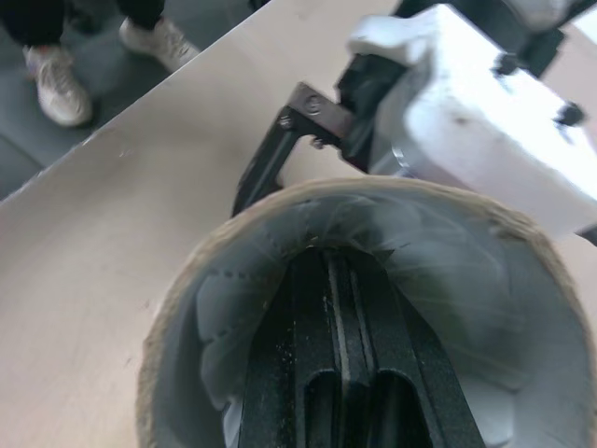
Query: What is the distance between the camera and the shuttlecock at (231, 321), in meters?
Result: 0.076 meters
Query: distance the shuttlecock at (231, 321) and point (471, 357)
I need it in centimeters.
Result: 5.2 centimeters
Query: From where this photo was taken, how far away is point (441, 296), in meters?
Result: 0.087 meters
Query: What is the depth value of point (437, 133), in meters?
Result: 0.069 meters
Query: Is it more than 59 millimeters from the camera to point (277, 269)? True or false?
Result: true
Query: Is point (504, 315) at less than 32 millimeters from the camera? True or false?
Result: false
